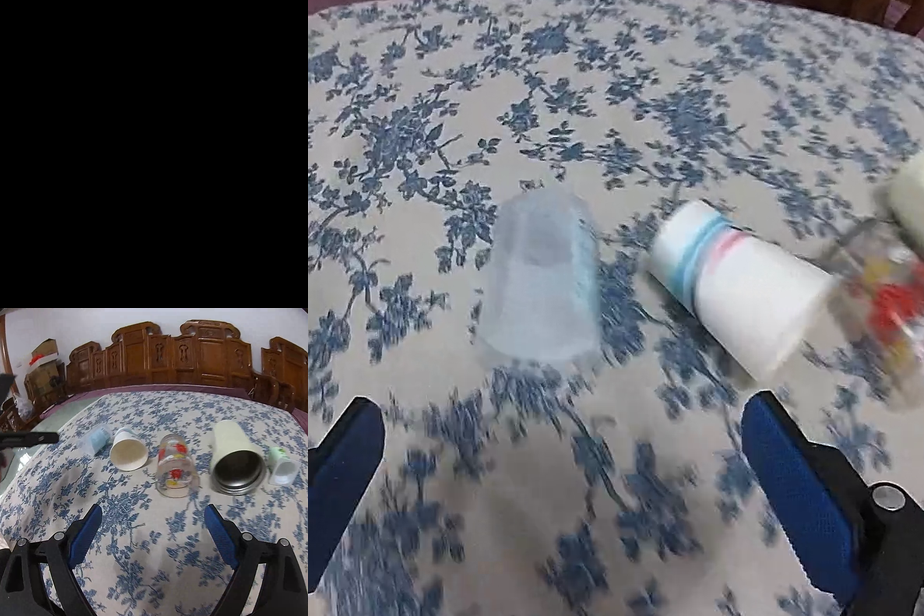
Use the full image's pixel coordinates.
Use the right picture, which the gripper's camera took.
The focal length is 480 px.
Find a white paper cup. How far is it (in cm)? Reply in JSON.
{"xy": [737, 285], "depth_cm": 21.4}
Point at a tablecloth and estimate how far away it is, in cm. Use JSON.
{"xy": [565, 114], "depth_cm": 36.6}
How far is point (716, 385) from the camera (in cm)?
24.0
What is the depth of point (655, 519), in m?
0.198
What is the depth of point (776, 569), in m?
0.181
